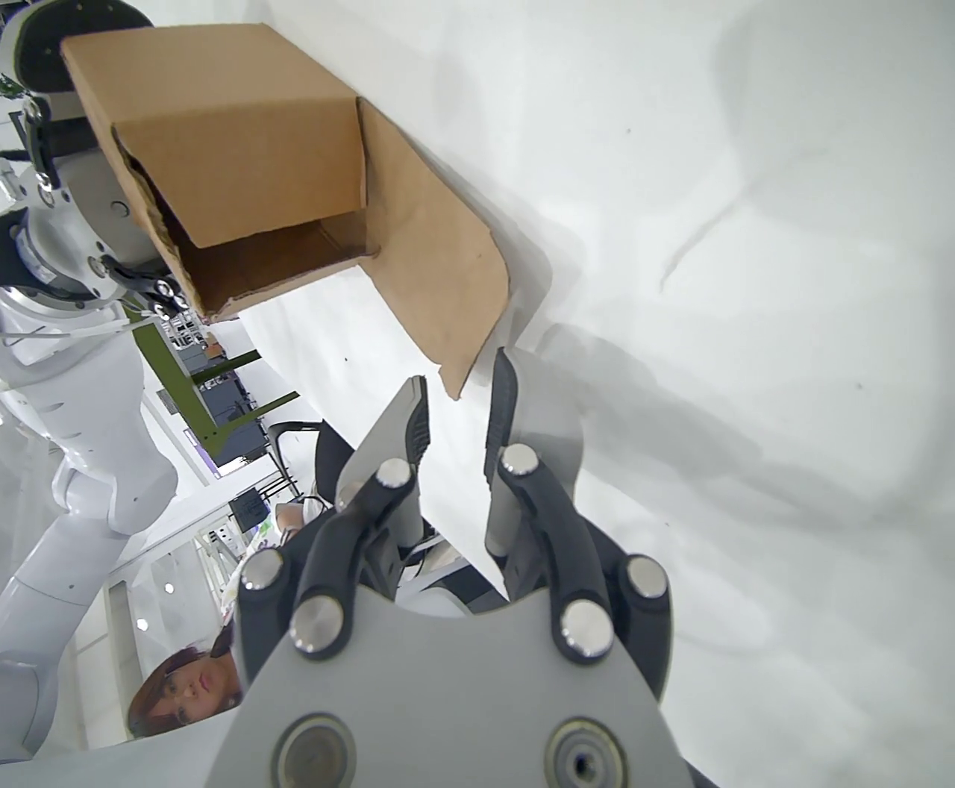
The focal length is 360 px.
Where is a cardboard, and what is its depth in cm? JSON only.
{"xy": [240, 154], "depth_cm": 11.2}
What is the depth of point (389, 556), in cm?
7.8
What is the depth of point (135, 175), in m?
0.099
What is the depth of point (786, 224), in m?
0.060
